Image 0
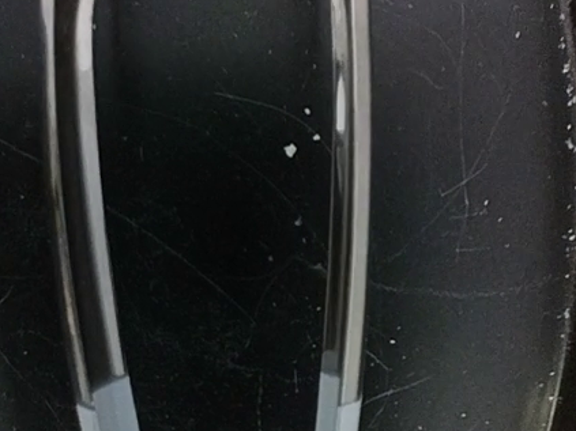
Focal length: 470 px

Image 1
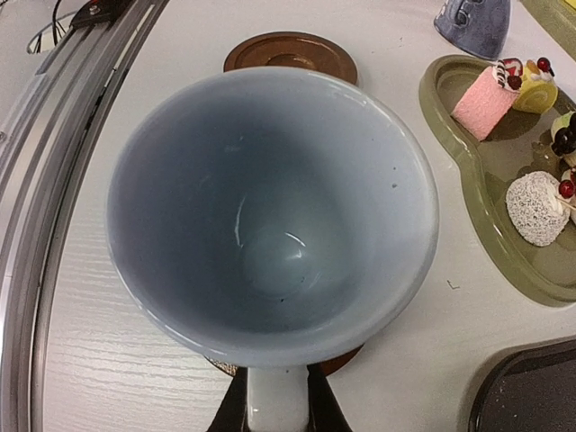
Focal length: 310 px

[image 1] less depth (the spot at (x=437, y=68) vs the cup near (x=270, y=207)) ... cup near (x=270, y=207)
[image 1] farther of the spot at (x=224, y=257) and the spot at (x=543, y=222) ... spot at (x=543, y=222)
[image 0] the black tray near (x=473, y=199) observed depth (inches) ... 4
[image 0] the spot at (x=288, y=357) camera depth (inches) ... 4
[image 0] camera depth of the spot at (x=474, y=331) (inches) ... 4
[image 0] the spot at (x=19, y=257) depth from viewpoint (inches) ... 4
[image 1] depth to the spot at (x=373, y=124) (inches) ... 3
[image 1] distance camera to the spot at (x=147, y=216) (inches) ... 3
